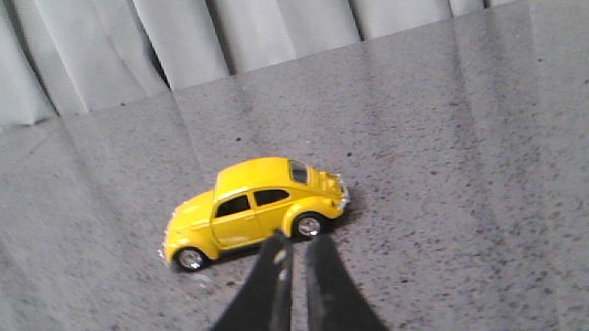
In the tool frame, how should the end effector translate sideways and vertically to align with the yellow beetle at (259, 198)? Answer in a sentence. The alignment correction needed for the yellow beetle at (259, 198) in the gripper frame is 1.7 centimeters to the left and 6.8 centimeters down.
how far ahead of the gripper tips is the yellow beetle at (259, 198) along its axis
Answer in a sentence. The forward offset of the yellow beetle at (259, 198) from the gripper's fingertips along the tool axis is 16.2 centimeters.
